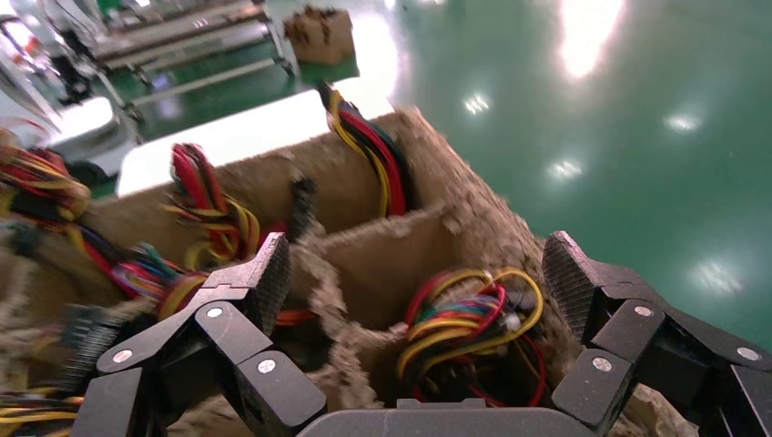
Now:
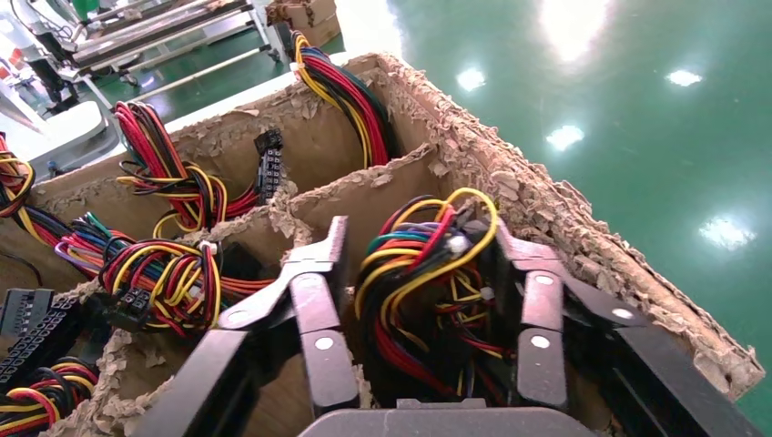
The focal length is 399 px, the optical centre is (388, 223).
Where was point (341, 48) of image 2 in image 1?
[355, 71]
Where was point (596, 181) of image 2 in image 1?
[592, 219]
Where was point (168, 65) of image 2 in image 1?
[182, 67]
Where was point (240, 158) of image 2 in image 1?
[272, 194]
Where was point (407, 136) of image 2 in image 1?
[424, 187]
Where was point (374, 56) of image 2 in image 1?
[401, 114]
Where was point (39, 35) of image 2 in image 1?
[63, 32]
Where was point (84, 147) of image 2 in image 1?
[92, 143]
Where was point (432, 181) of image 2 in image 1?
[446, 236]
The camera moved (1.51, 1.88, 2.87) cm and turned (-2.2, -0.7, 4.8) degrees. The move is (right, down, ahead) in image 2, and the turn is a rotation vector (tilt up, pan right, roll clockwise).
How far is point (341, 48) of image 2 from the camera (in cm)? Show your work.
Match in image 1: (355, 71)
Lens distortion: small
Corrected for the turn = (355, 71) rotated by (2.2, 0.7, -4.8) degrees = (346, 57)
Shift in y = 57 - 48 = 9 px, too small to triangulate
Depth by eye ≈ 259.0 cm
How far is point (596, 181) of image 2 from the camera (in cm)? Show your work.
Match in image 1: (592, 219)
Lens distortion: small
Corrected for the turn = (592, 219) rotated by (2.2, 0.7, -4.8) degrees = (597, 186)
Shift in y = 186 - 181 = 5 px, too small to triangulate
Depth by eye ≈ 142.8 cm
